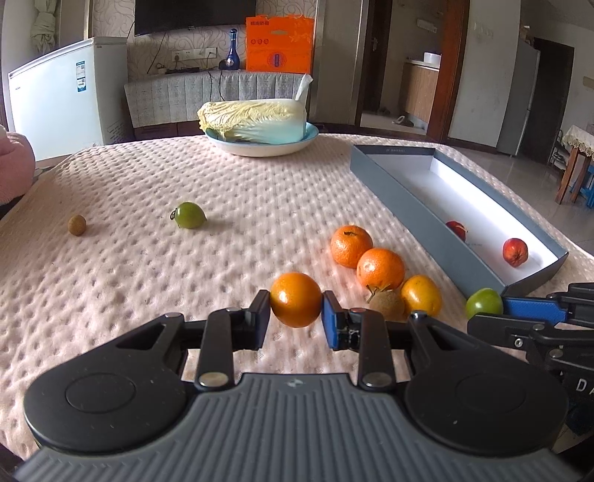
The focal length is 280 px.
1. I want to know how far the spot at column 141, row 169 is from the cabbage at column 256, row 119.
0.206 metres.
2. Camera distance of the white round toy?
I don't see a white round toy.
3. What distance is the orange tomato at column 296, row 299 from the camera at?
0.143 metres.
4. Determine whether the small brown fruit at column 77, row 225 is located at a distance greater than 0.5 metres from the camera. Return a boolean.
False
